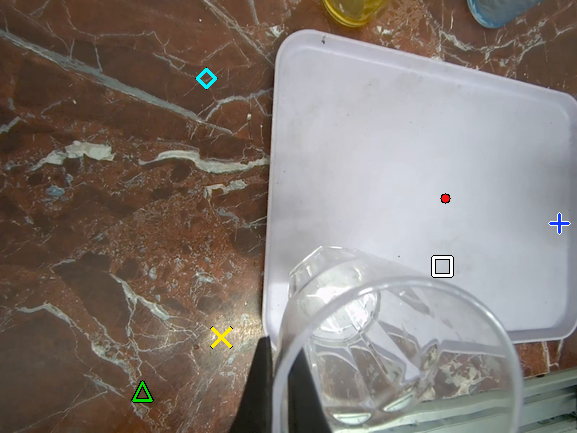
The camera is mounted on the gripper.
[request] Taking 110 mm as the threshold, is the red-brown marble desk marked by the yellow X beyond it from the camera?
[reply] Yes
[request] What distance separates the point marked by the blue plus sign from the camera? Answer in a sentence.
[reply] The point marked by the blue plus sign lies at roughly 300 mm from the camera.
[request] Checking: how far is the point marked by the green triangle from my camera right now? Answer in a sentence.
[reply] The camera sees the point marked by the green triangle at a depth of 195 mm.
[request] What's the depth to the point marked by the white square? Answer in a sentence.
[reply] Seen from the camera, the point marked by the white square lies at a depth of 259 mm.
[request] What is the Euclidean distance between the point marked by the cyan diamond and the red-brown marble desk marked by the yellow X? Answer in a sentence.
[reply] The red-brown marble desk marked by the yellow X lies at a distance from the point marked by the cyan diamond of about 208 mm.
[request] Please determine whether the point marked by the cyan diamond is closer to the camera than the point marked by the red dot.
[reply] Yes
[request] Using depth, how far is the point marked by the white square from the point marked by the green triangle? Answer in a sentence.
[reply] The vector from the point marked by the white square to the point marked by the green triangle has a length of 299 mm.
